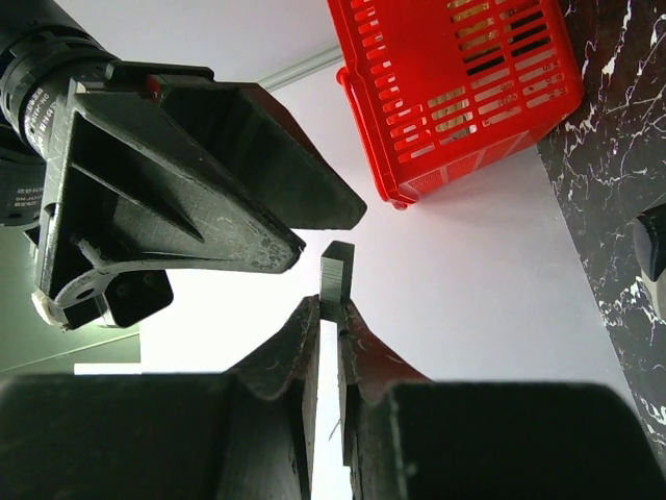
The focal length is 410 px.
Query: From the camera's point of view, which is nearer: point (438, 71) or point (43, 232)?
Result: point (43, 232)
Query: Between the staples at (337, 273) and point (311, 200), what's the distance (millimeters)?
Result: 48 mm
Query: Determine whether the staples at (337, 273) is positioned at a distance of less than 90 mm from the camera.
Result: no
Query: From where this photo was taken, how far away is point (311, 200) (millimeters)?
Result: 172 mm
